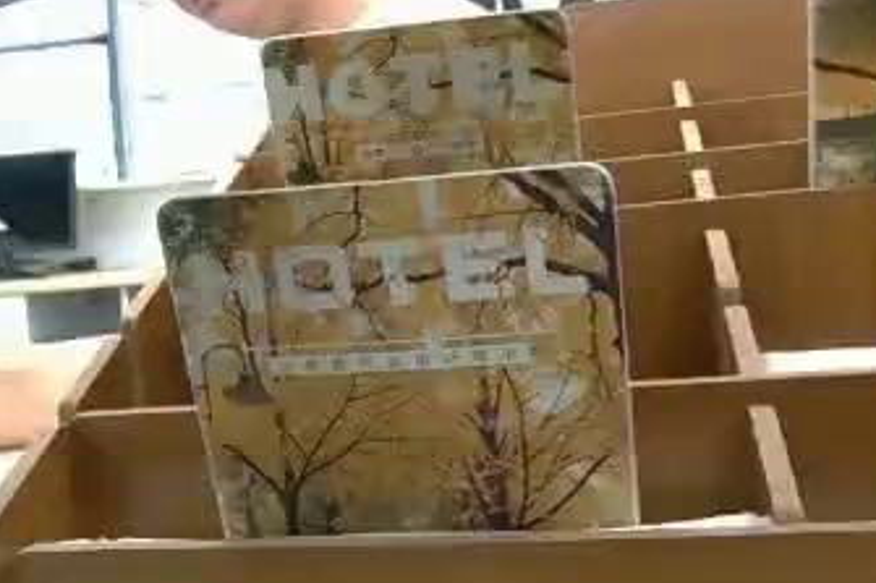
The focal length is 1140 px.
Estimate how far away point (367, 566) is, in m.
0.121
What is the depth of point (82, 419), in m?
0.156
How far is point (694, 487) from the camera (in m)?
0.138
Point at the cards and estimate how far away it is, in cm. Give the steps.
Location: (409, 351)
Endpoints: (188, 373), (623, 342)
Apparent size = √((623 - 188)² + (373 - 342)²) = 436 px
Actual size ≈ 5.0 cm
Distance from the camera = focal length × actual size / apparent size = 1140 × 5.0 / 436 = 13.1 cm
